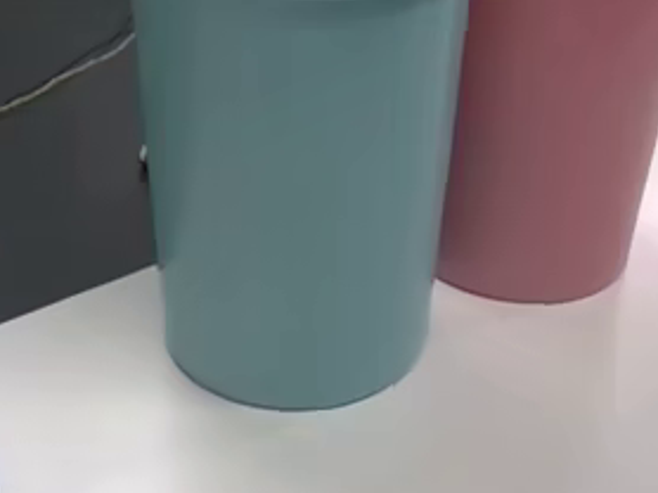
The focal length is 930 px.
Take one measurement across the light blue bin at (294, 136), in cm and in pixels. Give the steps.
True size: about 14.7 cm
Edges: (143, 152), (450, 152)
Apparent size = 450 - 143 = 307 px
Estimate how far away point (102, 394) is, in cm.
47.5
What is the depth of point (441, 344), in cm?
51.8
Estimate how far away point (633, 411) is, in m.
0.474
